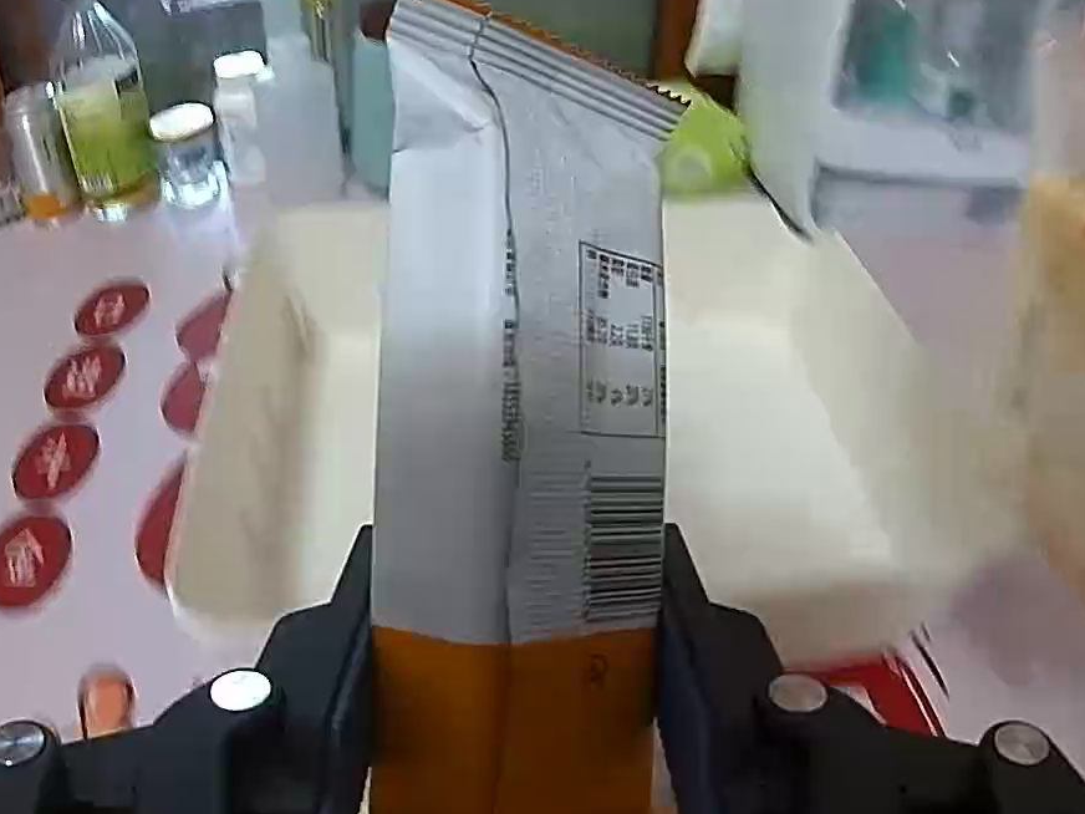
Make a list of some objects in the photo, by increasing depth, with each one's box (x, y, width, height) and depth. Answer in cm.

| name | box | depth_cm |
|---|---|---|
| white plastic bin | [167, 197, 852, 465] | 36.9 |
| metal can | [4, 83, 77, 137] | 52.7 |
| glass jar | [151, 103, 70, 106] | 54.8 |

